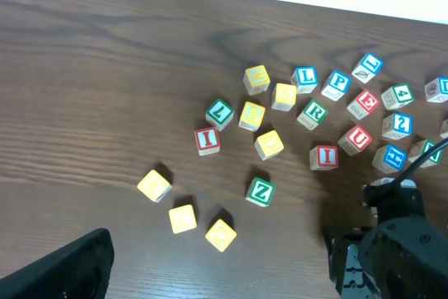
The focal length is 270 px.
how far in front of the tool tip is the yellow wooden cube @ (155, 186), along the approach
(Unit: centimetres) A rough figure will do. around 22cm
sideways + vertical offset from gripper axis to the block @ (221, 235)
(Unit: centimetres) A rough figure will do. left by 2cm; down by 18cm
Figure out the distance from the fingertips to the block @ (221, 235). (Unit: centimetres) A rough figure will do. around 26cm
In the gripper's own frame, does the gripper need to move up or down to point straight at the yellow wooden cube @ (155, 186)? down
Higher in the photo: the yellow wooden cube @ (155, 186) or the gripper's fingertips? the yellow wooden cube @ (155, 186)
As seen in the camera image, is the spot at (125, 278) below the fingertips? yes
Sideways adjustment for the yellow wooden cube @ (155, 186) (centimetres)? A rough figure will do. left by 11cm
